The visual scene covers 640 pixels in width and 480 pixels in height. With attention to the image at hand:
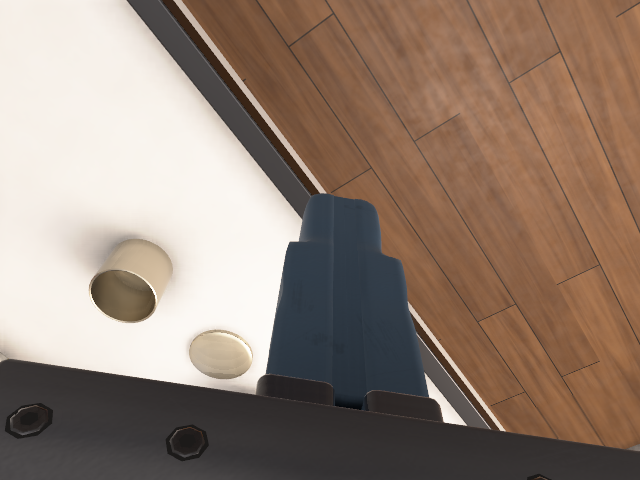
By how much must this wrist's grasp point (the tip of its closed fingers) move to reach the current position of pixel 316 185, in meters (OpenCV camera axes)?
(-0.008, -0.050, 0.320)

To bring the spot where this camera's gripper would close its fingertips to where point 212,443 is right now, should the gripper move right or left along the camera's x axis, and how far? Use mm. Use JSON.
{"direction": "left", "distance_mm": 17}

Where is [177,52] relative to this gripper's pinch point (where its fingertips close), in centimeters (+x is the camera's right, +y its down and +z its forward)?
(-10.4, -13.0, 20.2)

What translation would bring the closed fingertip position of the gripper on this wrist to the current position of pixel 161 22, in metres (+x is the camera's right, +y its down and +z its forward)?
(-0.112, -0.147, 0.193)

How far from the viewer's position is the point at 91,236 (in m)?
0.476

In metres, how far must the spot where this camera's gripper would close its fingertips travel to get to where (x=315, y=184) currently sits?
0.323

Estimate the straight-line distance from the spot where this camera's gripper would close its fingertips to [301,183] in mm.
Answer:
256

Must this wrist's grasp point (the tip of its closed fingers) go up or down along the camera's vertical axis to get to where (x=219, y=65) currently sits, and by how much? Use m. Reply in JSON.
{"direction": "up", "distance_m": 0.128}

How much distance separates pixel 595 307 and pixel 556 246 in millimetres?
275

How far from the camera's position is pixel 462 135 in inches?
51.20

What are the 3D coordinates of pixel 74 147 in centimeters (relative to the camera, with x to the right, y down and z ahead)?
(-20.8, -7.8, 43.1)

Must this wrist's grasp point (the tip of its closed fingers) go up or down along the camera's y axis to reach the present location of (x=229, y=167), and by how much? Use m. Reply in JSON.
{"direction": "up", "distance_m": 0.061}

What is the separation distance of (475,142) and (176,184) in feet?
3.380

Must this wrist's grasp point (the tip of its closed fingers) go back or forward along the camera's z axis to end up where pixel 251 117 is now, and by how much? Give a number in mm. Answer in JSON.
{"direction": "forward", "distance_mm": 226}

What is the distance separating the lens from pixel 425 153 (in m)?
1.328

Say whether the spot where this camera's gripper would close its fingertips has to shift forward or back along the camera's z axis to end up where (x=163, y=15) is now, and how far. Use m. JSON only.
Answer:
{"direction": "forward", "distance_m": 0.191}

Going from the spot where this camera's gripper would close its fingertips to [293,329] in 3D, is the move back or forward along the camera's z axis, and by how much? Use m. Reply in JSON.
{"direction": "back", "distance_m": 0.061}

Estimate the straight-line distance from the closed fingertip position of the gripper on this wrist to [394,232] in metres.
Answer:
1.314

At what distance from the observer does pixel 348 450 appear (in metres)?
0.061

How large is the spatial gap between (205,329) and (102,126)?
0.225 meters
